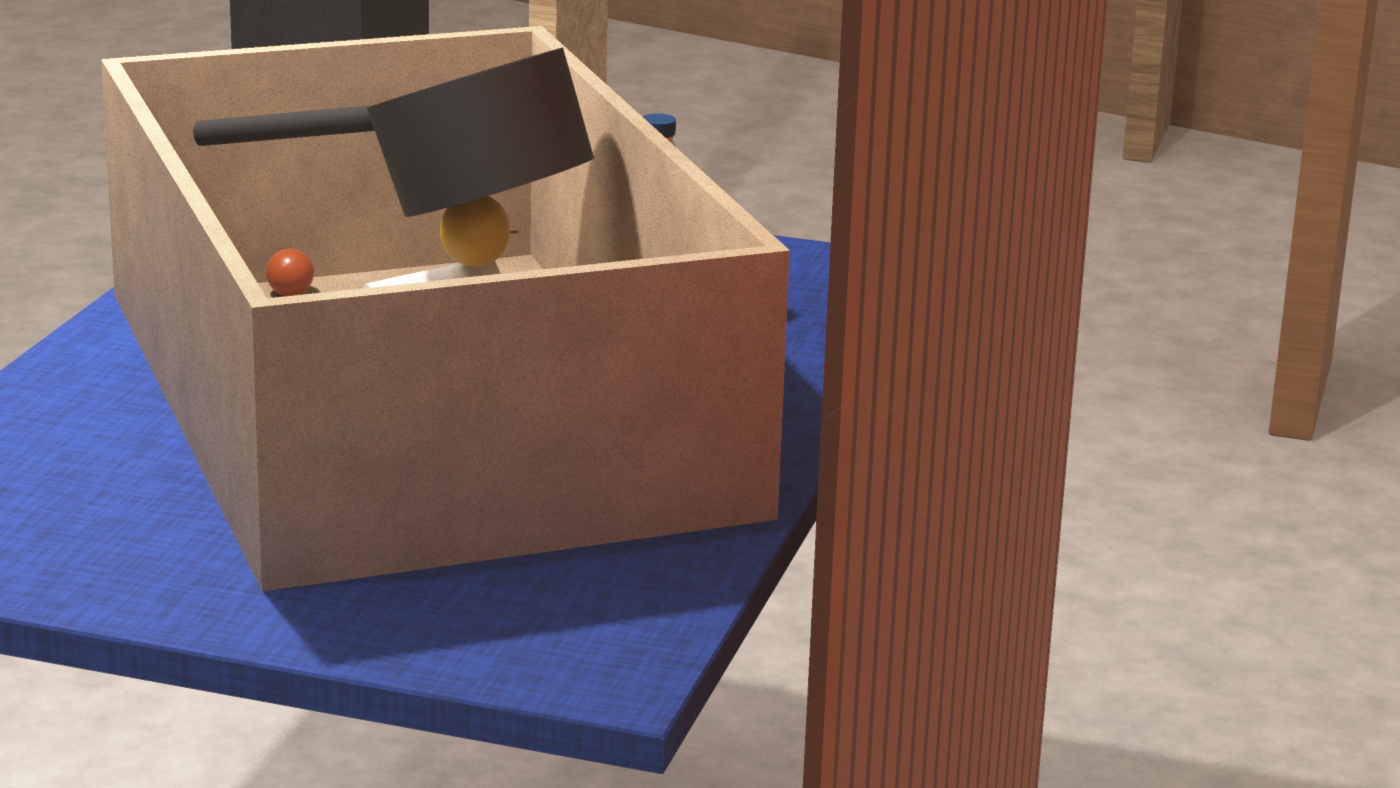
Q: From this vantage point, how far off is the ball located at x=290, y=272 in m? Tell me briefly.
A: 2.56m.
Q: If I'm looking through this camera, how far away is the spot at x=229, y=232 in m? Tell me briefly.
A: Approximately 2.58m.
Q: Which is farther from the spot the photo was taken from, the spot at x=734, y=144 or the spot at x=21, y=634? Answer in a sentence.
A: That's the spot at x=734, y=144.
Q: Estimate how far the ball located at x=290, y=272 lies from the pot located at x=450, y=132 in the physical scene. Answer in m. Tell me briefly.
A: Somewhere around 0.32m.
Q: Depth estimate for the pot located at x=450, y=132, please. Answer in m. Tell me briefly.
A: Close to 2.30m.
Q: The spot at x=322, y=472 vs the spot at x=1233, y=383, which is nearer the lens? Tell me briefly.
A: The spot at x=322, y=472, it seems.
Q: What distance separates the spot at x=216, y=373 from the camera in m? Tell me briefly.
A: Somewhere near 2.14m.
